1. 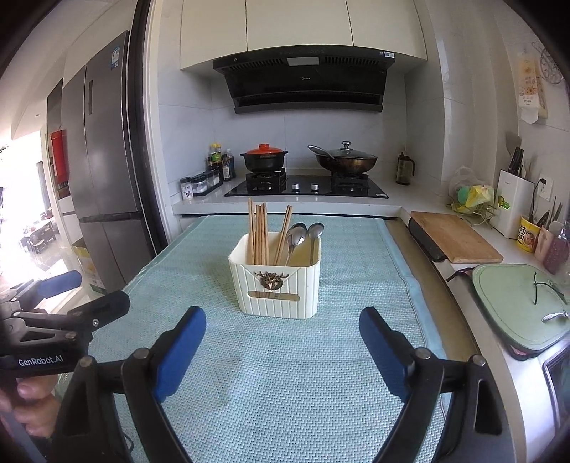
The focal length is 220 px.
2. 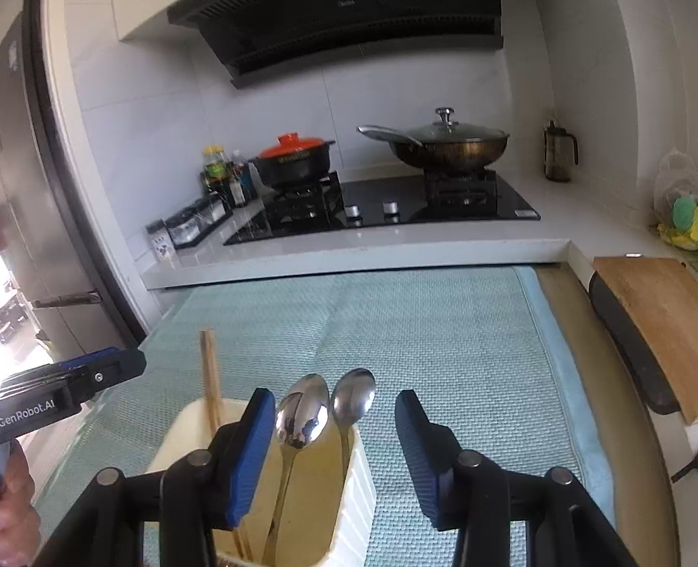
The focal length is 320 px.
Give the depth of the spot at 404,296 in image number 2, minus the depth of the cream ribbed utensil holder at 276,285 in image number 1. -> 0.171 m.
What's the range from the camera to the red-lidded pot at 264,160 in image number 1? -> 1.024 m.
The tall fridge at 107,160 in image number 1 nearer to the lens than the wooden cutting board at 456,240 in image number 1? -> No.
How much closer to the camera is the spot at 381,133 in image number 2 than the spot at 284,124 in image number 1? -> 0.675 m.
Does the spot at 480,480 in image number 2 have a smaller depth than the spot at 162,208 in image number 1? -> Yes.
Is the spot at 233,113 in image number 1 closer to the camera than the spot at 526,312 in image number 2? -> No.
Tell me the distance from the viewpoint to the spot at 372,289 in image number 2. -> 0.578 m.
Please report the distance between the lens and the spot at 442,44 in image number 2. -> 0.745 m.
